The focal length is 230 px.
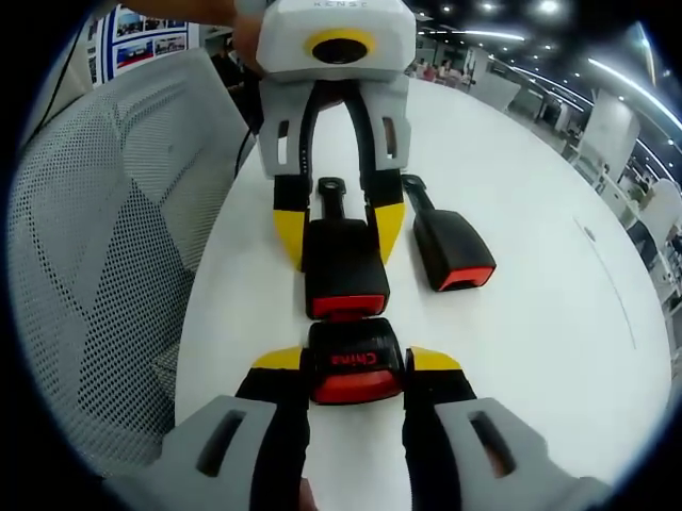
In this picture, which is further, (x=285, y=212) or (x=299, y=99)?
(x=285, y=212)

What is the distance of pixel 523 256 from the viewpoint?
0.205 meters

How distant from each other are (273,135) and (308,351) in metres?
0.122

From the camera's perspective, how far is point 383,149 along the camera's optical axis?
0.128m

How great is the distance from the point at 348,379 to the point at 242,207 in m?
0.184

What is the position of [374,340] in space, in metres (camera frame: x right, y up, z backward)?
(0.015, -0.045, -0.116)

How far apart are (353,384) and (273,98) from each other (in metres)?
0.161

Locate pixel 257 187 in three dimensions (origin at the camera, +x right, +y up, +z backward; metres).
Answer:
(-0.097, 0.074, -0.223)

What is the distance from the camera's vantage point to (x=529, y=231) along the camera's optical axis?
228mm

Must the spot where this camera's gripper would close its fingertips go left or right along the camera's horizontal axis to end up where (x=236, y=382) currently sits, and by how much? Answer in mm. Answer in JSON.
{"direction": "left", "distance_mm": 72}

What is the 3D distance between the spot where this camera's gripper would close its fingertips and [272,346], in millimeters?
52

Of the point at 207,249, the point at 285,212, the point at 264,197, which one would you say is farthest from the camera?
the point at 264,197

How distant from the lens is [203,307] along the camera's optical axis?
13.8 centimetres

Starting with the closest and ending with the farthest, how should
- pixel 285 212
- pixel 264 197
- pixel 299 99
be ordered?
pixel 299 99 → pixel 285 212 → pixel 264 197

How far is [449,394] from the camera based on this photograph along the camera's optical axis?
6.4 cm

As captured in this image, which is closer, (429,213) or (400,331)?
(400,331)

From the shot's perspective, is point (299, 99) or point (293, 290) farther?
point (293, 290)

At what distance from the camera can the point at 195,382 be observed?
104mm

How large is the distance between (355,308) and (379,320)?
17mm

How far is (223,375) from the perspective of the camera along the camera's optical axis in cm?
11.2

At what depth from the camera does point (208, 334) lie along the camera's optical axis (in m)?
0.126

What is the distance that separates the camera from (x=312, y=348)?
0.373 feet

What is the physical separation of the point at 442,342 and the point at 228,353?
0.481 ft

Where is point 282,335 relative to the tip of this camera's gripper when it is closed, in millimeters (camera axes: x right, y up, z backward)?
(-46, 10, -10)

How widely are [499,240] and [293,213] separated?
0.217 m

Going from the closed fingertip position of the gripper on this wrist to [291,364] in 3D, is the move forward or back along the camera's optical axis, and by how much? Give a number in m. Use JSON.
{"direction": "back", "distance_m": 0.038}

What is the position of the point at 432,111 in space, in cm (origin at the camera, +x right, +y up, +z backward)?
(21.0, 36.0, -44.7)
